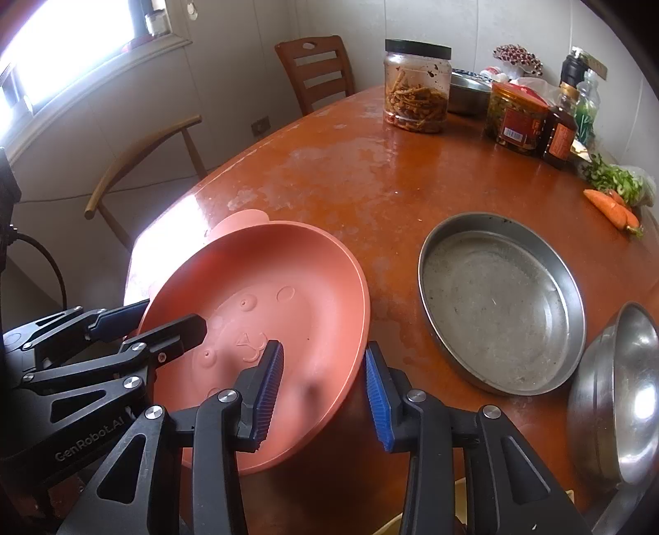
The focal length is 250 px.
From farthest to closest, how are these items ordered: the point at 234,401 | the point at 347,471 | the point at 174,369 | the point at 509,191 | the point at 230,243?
the point at 509,191 → the point at 230,243 → the point at 174,369 → the point at 347,471 → the point at 234,401

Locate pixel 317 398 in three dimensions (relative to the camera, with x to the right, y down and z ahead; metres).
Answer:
(-0.003, 0.057, 0.115)

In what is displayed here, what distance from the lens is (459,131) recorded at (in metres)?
0.302

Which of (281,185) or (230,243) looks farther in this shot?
(281,185)

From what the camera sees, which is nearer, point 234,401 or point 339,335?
point 234,401

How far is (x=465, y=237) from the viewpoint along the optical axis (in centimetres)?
17.3

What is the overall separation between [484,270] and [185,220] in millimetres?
276

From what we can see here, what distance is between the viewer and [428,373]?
0.423ft

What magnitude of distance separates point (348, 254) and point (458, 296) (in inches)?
3.14

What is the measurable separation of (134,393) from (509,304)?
212 millimetres

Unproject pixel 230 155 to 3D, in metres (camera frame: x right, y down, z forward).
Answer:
(-0.422, -0.563, 0.980)

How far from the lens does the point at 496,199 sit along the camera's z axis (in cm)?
20.7

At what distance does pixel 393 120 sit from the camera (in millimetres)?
301

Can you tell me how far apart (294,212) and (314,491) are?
0.673 feet

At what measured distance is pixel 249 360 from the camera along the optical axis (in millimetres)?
138

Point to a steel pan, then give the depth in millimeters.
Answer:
(500, 302), 145 millimeters

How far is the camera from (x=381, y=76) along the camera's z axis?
88.2 centimetres

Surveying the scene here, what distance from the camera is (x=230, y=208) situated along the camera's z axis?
9.05 inches

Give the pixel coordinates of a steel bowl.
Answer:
(618, 390)
